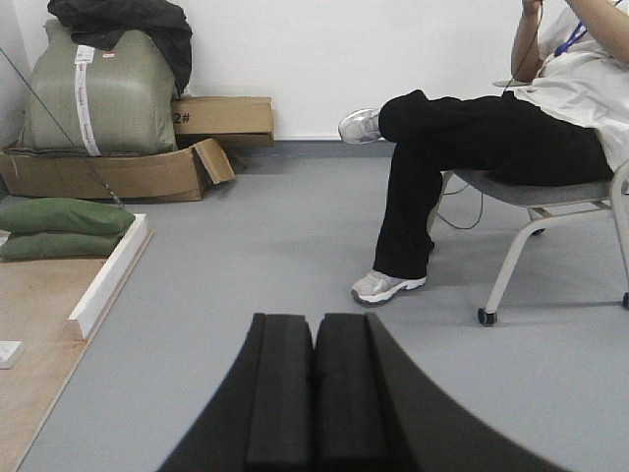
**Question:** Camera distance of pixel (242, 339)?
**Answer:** approx. 4.6 ft

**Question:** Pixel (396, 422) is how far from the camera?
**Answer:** approx. 0.3 ft

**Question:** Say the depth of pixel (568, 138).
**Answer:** approx. 4.0 ft

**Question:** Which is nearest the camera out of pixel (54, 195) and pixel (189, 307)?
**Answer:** pixel (189, 307)

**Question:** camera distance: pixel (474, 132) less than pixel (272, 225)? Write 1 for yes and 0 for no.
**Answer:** 1

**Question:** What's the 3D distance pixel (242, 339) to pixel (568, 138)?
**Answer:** approx. 3.3 ft

